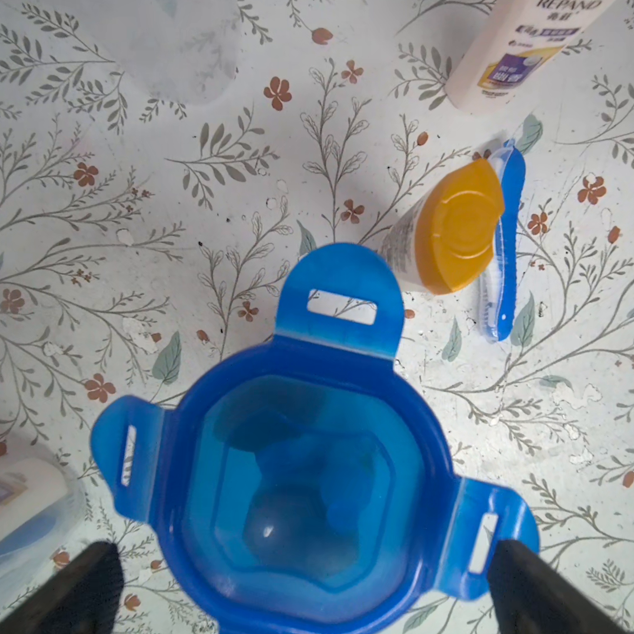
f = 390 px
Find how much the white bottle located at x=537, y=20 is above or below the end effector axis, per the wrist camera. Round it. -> Up by 12 cm
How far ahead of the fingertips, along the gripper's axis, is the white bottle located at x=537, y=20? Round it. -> 13 cm
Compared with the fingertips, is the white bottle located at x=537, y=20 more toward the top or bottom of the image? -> Top
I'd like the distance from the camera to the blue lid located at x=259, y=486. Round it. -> 11 cm
